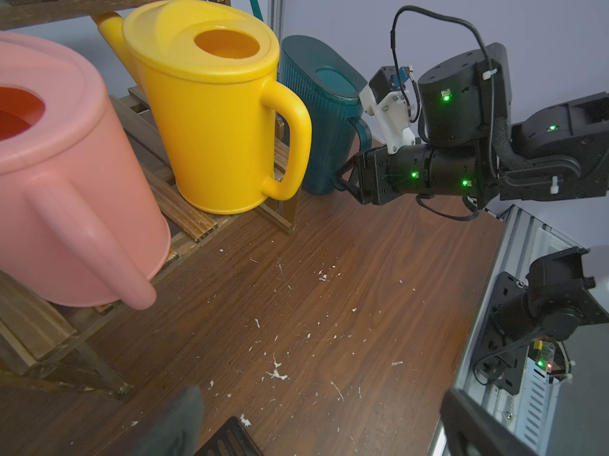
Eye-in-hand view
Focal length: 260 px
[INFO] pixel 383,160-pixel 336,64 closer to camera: pixel 383,160
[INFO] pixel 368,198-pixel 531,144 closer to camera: pixel 531,144
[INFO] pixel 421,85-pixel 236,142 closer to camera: pixel 236,142
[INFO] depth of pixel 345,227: 49.4cm
